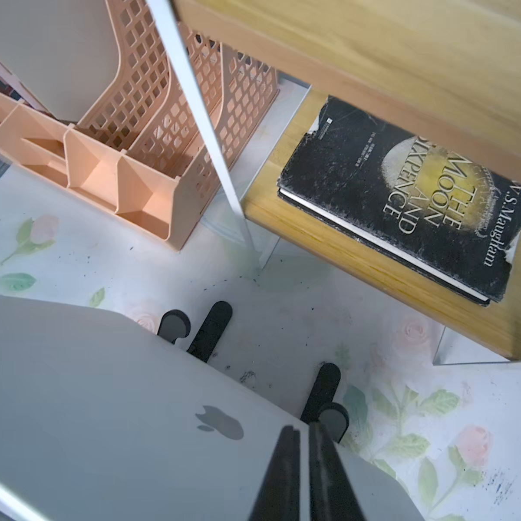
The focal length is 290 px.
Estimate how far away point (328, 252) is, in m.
0.28
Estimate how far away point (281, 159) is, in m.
0.29
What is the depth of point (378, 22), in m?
0.12
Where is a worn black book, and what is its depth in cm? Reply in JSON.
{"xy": [404, 198], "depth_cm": 26.8}
